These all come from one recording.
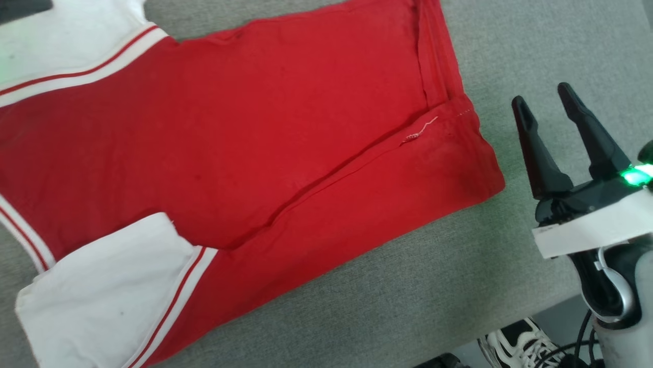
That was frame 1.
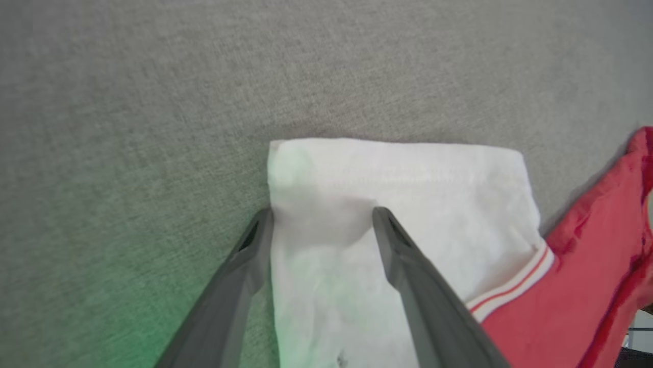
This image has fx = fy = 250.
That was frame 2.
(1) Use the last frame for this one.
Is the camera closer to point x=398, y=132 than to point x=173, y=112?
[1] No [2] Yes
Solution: [1] No
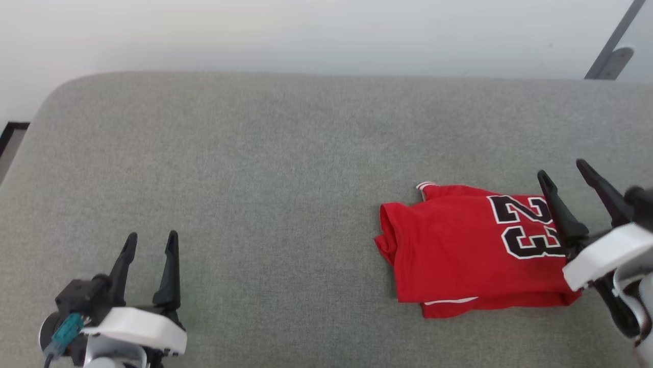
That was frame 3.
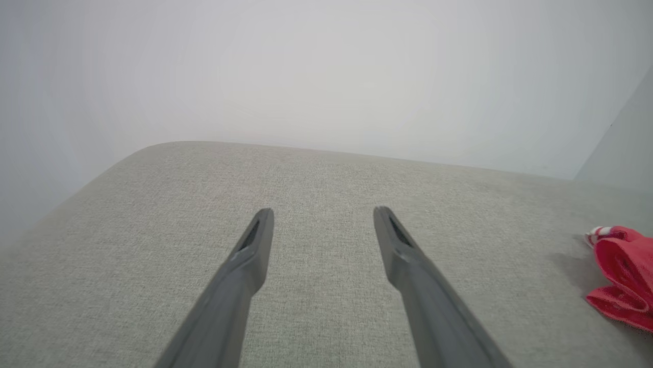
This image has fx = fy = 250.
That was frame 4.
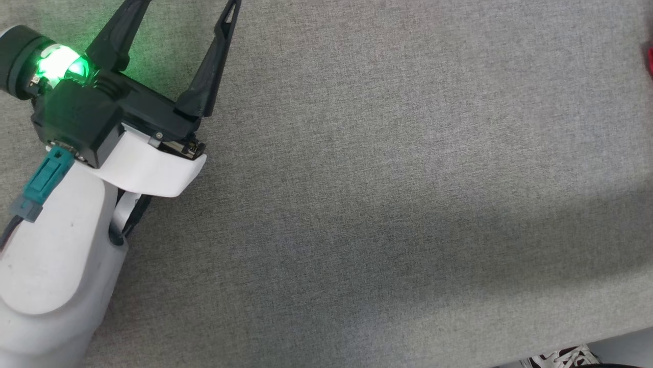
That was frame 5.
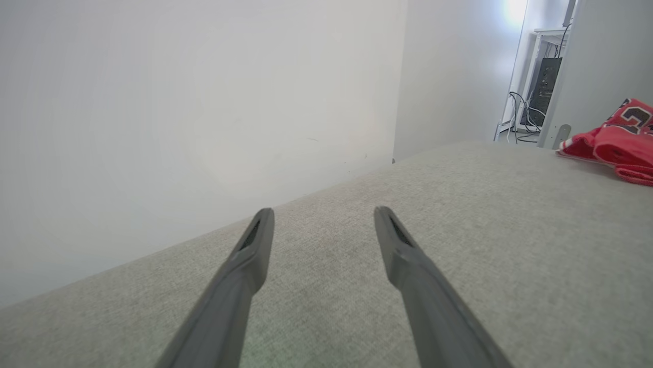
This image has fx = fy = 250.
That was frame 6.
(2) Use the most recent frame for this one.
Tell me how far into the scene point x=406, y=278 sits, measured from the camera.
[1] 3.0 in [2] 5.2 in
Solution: [1] 3.0 in
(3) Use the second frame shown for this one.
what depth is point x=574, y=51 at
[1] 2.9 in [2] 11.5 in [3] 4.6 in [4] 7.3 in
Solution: [4] 7.3 in
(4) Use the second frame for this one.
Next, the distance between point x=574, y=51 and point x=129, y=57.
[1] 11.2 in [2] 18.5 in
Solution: [1] 11.2 in
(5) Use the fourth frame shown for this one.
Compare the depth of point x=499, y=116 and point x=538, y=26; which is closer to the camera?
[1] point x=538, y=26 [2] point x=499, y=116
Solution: [1] point x=538, y=26
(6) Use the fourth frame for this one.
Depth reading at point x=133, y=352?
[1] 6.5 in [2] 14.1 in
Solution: [1] 6.5 in
